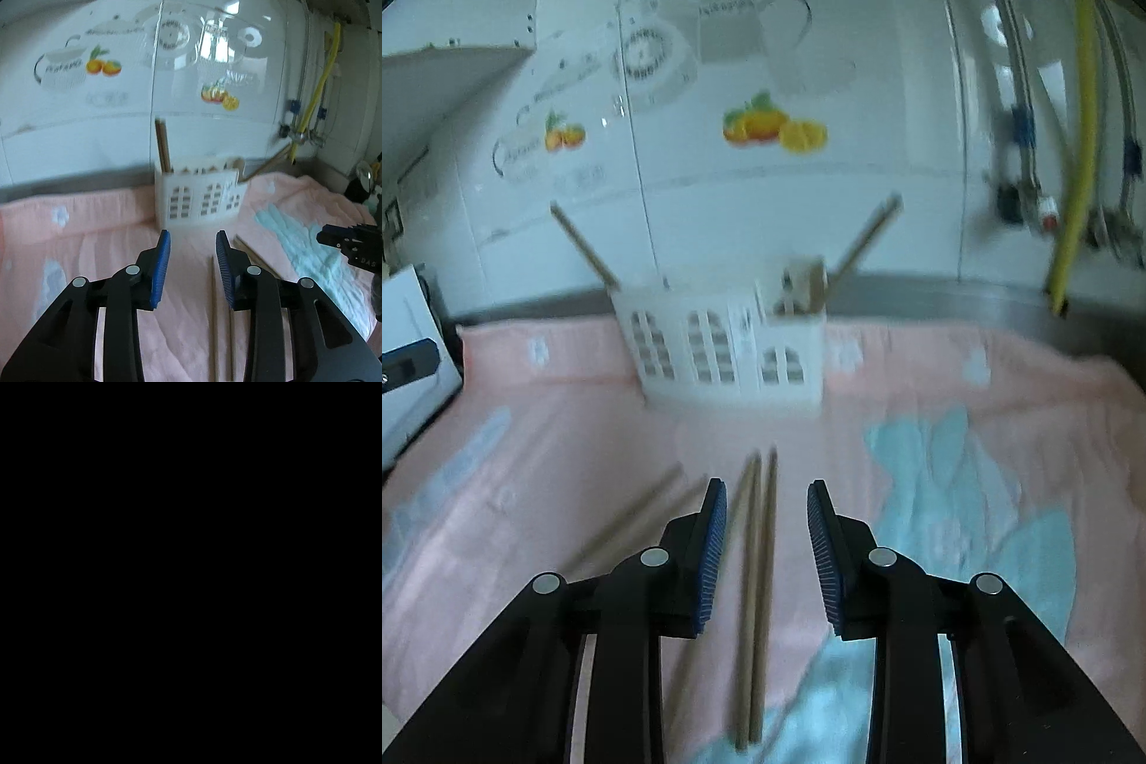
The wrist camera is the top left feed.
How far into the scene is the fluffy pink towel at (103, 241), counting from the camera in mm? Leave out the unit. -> 323
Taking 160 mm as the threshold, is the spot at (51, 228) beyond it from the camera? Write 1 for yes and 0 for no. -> 1
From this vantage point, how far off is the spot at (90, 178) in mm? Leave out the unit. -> 322
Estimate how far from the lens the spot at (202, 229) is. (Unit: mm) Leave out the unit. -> 381
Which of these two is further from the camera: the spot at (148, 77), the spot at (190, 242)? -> spot at (190, 242)
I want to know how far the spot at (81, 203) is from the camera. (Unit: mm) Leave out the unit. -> 313
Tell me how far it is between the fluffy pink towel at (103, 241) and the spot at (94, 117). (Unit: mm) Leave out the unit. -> 238
